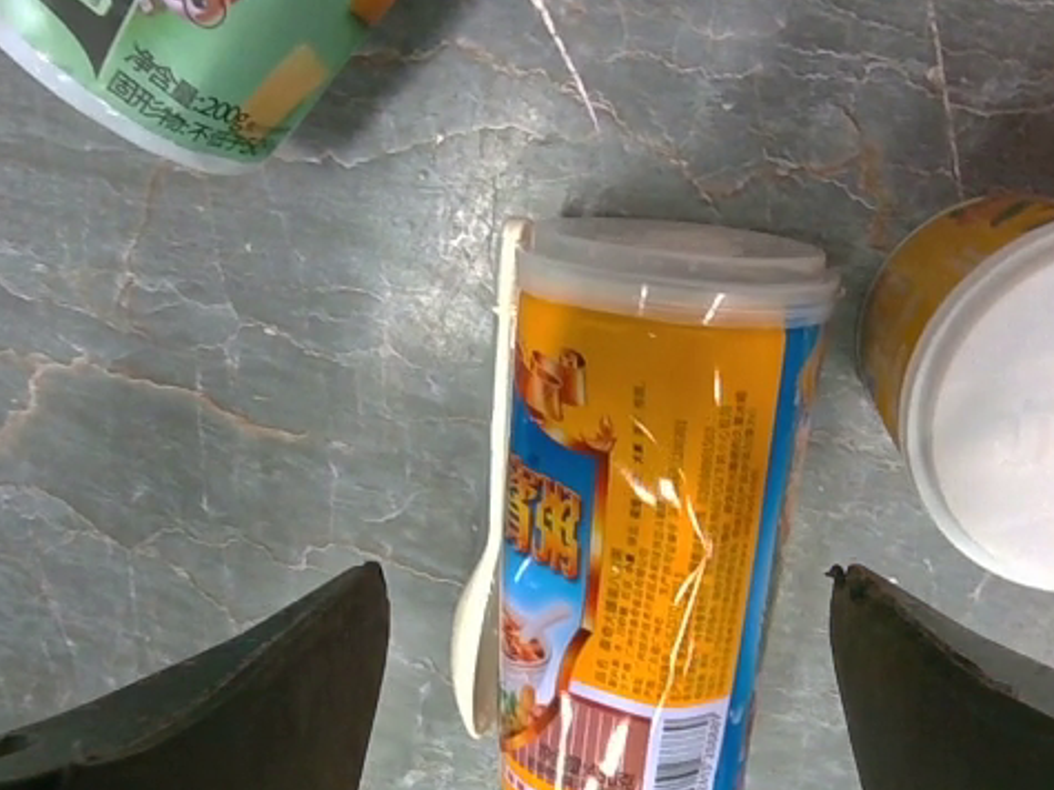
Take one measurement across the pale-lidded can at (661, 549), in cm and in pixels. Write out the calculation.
Physical size ~ 5.8 cm
Edge pixels: (503, 540), (776, 556)
Apparent size = sqrt((776 - 503)**2 + (556 - 540)**2) = 273 px
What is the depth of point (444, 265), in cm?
22.0
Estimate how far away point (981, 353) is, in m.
0.142
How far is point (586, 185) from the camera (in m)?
0.208
